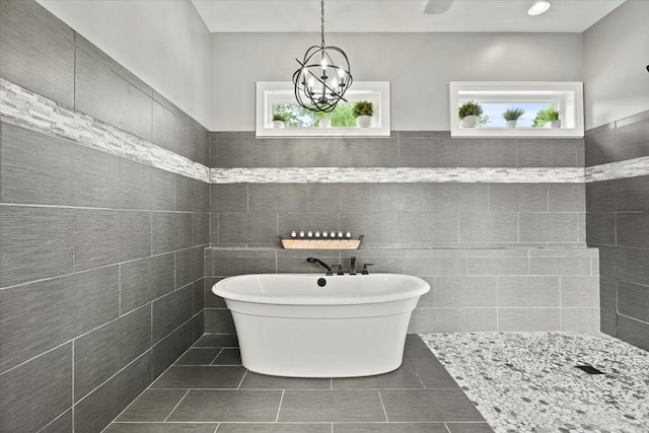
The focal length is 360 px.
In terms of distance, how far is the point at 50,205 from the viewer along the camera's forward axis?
1.56 m

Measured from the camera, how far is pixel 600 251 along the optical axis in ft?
11.3

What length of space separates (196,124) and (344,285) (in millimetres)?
2002

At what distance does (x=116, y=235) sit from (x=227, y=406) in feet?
3.92

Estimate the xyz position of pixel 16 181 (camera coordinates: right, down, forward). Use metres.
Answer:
(-1.19, -0.14, 1.39)

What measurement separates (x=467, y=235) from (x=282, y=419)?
2.51 metres

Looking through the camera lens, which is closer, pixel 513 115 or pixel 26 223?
pixel 26 223

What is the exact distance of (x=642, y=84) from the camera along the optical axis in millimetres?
3004

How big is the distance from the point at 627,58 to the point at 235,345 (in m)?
4.26

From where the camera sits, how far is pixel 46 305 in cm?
153

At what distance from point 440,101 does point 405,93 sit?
37cm

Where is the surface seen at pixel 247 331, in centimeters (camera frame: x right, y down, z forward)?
(-54, 81, 256)

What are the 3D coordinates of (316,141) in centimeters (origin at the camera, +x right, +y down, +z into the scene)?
(-8, -76, 366)

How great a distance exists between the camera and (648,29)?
294 centimetres

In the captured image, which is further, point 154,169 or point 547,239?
point 547,239

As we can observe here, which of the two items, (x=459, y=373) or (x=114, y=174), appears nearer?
(x=114, y=174)

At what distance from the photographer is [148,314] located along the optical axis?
7.91 feet

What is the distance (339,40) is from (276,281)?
250cm

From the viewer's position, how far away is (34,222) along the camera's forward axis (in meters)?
1.48

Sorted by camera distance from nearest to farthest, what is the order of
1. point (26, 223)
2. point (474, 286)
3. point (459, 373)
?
1. point (26, 223)
2. point (459, 373)
3. point (474, 286)

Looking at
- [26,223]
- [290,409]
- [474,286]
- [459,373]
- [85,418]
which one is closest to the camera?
[26,223]

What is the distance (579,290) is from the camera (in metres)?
3.48

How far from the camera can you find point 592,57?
11.7 ft
